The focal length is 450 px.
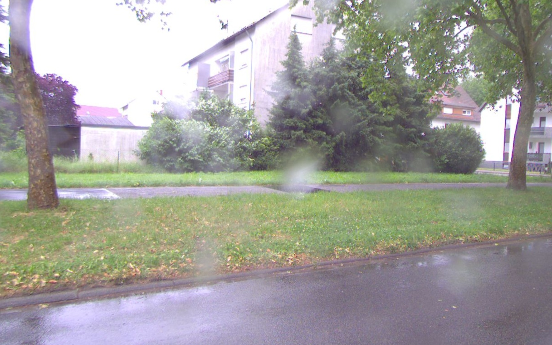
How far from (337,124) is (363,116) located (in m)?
2.09

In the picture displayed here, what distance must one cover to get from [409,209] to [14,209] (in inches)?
308

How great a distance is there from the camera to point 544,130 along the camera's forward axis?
4961 cm

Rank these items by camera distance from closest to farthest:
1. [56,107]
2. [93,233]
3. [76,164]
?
[93,233]
[76,164]
[56,107]

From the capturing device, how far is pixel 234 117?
26.9 metres

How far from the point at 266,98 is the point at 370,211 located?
2586 cm

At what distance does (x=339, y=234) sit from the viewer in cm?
722

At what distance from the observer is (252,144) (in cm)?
2897

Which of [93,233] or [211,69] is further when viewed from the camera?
[211,69]

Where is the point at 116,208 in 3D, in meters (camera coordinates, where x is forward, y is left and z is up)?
(8.41, 2.99, -0.64)

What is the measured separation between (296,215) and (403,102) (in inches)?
1055

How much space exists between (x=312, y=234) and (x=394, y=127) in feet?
90.4

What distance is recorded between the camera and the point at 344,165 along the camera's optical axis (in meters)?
31.1

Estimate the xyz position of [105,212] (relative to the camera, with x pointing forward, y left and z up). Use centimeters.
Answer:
(790, 300, -67)

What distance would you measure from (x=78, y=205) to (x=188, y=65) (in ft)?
144

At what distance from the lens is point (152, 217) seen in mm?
7978

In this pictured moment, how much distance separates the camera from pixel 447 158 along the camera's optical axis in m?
34.7

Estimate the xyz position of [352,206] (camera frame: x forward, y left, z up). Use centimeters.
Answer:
(1023, -175, -73)

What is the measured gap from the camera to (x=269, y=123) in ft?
98.8

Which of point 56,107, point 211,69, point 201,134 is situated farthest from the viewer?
point 56,107

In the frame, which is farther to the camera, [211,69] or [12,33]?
[211,69]

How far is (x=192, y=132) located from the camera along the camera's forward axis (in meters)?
24.2

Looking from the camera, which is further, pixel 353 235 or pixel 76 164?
pixel 76 164
